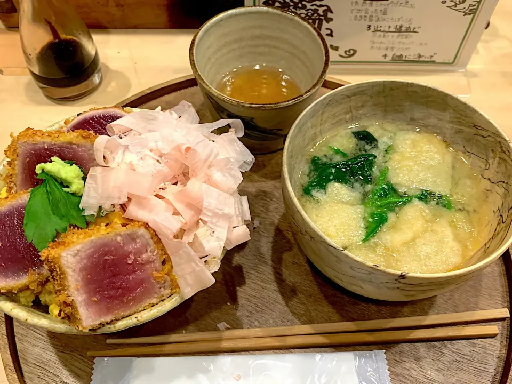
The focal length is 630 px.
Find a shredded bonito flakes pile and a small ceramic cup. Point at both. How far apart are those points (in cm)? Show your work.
Shredded bonito flakes pile: pixel (175, 184), depth ~ 35.1 cm
Small ceramic cup: pixel (259, 49), depth ~ 42.5 cm
Difference in the image plane ~ 10.4 cm
Depth difference = 42.5 - 35.1 = 7.4 cm
Total distance = sqrt(difference in the image plane**2 + depth difference**2) = sqrt(10.4**2 + 7.4**2) = 12.8 cm
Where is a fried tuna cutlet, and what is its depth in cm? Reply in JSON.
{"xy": [108, 272], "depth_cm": 32.0}
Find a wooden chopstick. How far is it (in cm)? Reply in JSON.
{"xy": [308, 341], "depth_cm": 33.4}
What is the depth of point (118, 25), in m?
0.497
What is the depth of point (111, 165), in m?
0.339
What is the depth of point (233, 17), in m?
0.399
